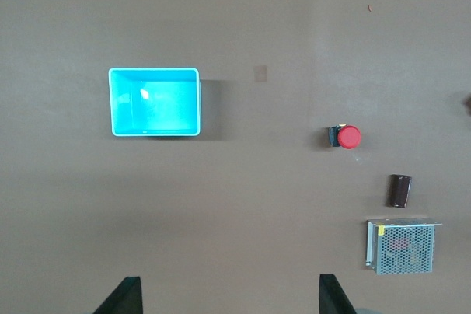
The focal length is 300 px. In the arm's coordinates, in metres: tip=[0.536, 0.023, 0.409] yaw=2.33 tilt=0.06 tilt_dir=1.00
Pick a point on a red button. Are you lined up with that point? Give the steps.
Red button: pixel (350, 134)
Spot straight below the gripper: (242, 169)
Offset right in the image ≈ 0.179 m
Offset up in the image ≈ 0.066 m
Image right, in the arm's axes = (cos(yaw), sin(yaw)) = (cos(2.33), sin(2.33)) = (-0.688, 0.725)
Image up, in the arm's axes = (-sin(yaw), cos(yaw)) = (-0.725, -0.688)
Move = offset right × image right + offset up × image up = 0.179 × (-0.688, 0.725) + 0.066 × (-0.725, -0.688) = (-0.171, 0.084) m
Goal = tip + move = (0.536, 0.023) + (-0.171, 0.084) = (0.365, 0.107) m
Distance to move = √((-0.171)² + 0.084²) = 0.191 m
Lined up (within 0.02 m)? 0.191 ≥ 0.02, so no
